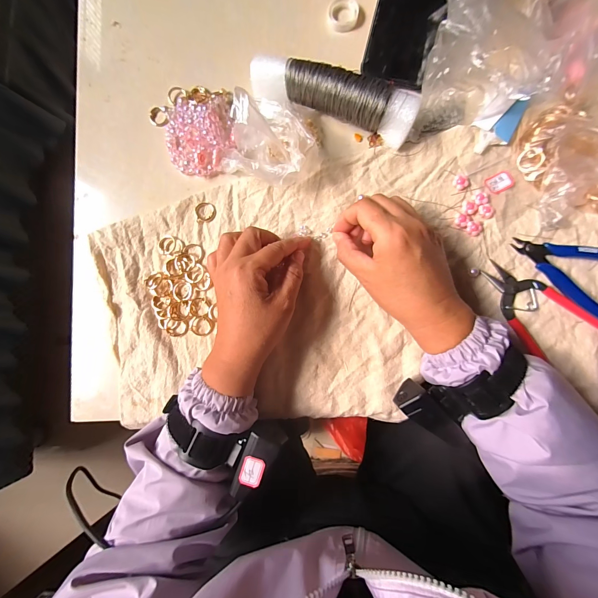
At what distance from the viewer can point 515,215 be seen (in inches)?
12.06

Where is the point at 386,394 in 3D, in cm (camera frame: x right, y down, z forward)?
(9.1, 9.8, 29.7)

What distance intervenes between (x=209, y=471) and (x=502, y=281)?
1.119 feet

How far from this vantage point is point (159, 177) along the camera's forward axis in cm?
34.1

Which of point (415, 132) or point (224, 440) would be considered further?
point (415, 132)

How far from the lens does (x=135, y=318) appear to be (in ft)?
1.039

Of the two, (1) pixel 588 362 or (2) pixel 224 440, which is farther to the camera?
(1) pixel 588 362

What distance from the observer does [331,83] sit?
28.9 cm

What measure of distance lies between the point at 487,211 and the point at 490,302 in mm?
95

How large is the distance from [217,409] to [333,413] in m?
0.121

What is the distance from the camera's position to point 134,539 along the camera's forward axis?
0.801 feet

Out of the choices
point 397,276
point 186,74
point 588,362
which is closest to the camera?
point 397,276

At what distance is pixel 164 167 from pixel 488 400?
40.8 cm

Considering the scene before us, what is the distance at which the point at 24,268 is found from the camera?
0.751 m

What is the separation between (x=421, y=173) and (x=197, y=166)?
0.249 metres

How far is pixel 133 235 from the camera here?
1.077 ft

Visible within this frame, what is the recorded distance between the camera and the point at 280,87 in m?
0.311

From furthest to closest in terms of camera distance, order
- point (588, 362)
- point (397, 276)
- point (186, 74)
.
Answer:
point (186, 74) > point (588, 362) > point (397, 276)

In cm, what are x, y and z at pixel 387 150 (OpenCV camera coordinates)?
(9.8, -16.3, 31.6)

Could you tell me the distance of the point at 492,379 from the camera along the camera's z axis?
23.2cm

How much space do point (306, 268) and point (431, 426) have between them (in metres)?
0.195

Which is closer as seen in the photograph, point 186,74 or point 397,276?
point 397,276

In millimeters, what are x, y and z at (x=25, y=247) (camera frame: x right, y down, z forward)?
(-714, -133, 751)
